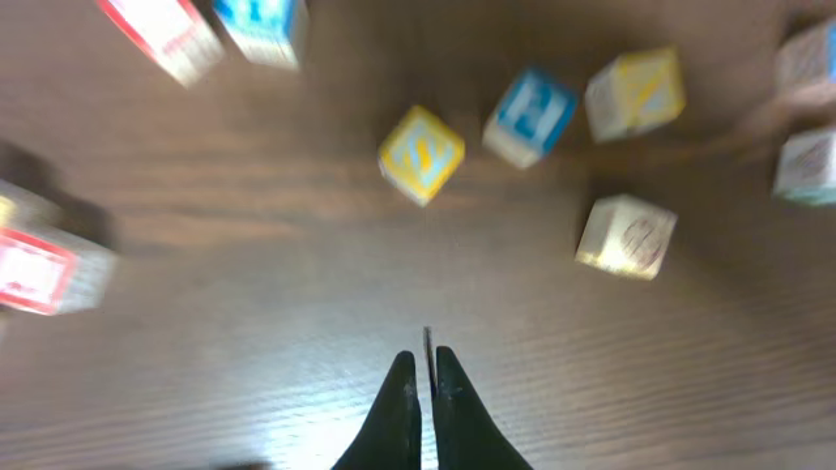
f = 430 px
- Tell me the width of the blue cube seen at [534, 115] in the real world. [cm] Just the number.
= 3.3
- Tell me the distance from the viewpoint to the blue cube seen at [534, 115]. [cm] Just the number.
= 20.0
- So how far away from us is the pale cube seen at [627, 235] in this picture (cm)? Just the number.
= 20.1
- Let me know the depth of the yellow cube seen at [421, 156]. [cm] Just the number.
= 19.5
